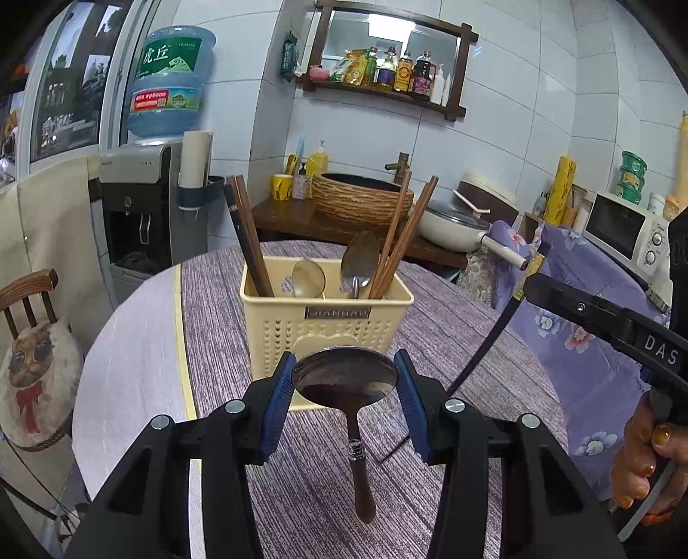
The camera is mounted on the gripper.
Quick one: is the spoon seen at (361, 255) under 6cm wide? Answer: Yes.
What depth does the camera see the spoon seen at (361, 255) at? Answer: Roughly 252mm.
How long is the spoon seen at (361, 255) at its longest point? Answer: It's 55mm long.
